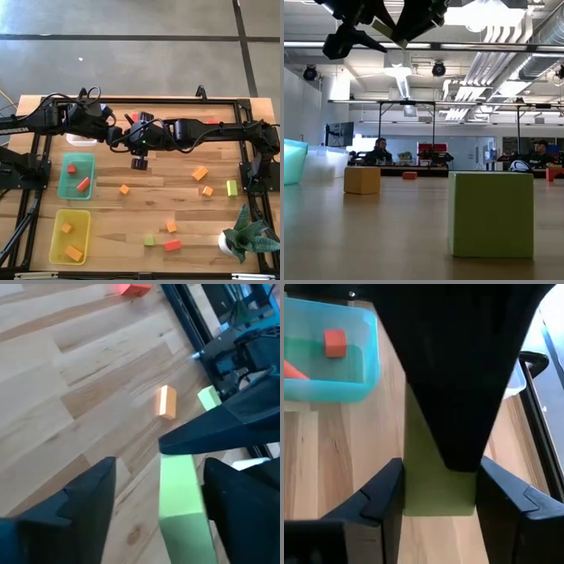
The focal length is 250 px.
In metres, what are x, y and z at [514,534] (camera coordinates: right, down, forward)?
(0.024, 0.029, 0.067)

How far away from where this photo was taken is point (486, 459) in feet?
0.339

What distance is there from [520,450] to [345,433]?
296 millimetres

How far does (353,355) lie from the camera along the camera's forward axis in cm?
40.2

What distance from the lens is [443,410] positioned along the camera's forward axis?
0.256 feet

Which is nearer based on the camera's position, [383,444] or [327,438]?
[327,438]

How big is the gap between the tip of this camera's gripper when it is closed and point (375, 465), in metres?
0.253

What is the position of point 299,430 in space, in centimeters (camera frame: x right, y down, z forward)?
(-16.7, 0.9, 33.1)

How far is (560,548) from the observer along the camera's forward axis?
0.050 meters

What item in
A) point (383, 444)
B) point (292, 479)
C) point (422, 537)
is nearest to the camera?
point (292, 479)

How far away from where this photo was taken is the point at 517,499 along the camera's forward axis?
0.228 feet

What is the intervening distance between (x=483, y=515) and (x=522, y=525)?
1.04 inches

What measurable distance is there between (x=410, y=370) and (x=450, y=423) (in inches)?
0.83

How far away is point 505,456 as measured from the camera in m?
0.431

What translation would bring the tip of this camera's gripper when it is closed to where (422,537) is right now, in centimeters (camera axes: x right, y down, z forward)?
(-0.8, 13.2, 22.4)

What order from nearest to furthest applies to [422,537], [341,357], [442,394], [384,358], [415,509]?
[442,394], [415,509], [422,537], [341,357], [384,358]

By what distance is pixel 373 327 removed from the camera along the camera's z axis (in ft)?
1.176

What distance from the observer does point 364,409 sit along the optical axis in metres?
0.375

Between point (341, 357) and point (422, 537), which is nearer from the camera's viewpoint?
point (422, 537)

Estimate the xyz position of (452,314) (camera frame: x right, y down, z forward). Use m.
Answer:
(0.007, -0.027, 0.062)

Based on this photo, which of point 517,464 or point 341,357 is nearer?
point 341,357

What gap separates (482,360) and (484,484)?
4.2 cm

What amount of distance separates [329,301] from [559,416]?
1746mm

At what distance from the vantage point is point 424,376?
72 mm

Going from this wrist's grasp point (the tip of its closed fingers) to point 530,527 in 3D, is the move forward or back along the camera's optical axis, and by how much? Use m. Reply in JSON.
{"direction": "back", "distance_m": 0.050}

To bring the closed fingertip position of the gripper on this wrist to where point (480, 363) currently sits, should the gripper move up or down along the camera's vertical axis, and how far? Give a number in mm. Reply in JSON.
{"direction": "up", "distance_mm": 35}

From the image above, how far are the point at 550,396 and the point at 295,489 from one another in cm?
186.8
